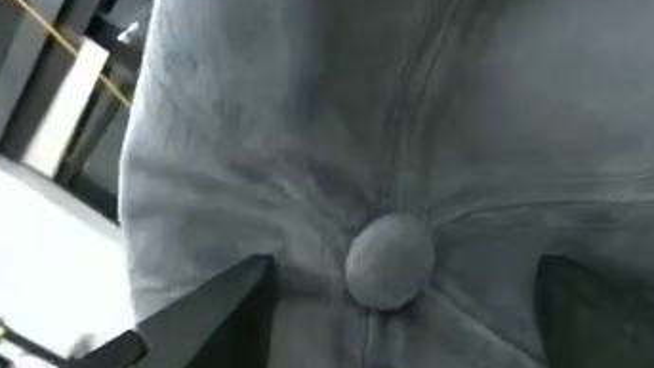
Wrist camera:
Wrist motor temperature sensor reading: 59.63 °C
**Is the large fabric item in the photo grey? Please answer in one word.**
Yes

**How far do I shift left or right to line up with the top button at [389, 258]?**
0.4 cm left

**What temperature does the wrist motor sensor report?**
The wrist motor sensor reports a temperature of 59.63 °C.

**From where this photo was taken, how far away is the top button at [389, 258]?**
10.2 cm

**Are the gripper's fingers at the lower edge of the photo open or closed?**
Open

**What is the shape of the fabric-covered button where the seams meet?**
Round, like a dome

